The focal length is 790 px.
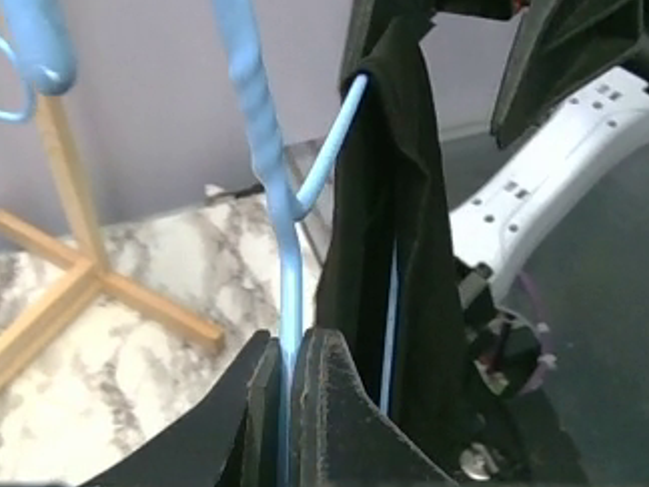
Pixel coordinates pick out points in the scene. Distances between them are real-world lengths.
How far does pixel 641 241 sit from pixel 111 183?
1.737 ft

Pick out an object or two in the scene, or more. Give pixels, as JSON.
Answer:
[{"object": "blue hanger", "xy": [255, 121]}]

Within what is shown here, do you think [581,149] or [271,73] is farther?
[271,73]

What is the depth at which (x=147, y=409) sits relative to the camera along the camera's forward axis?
64.2 cm

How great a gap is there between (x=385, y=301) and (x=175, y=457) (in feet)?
0.56

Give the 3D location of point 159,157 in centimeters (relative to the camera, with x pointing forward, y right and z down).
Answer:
(78.8, -16.5, -8.6)

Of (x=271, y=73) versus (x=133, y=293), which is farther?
(x=271, y=73)

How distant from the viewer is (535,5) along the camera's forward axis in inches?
10.83

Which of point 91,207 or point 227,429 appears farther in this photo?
point 91,207

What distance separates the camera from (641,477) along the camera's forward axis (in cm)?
60.1

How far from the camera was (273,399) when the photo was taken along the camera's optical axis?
0.359 feet

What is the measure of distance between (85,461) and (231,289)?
0.20 meters

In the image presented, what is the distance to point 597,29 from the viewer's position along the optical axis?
11.91 inches

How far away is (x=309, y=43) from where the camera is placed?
0.75m

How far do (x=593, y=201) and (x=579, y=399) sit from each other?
23.8 cm

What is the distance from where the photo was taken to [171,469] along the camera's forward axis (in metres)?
0.08

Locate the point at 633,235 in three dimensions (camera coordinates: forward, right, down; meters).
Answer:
(0.768, 0.305, -0.008)

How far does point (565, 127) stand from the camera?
56.6 centimetres
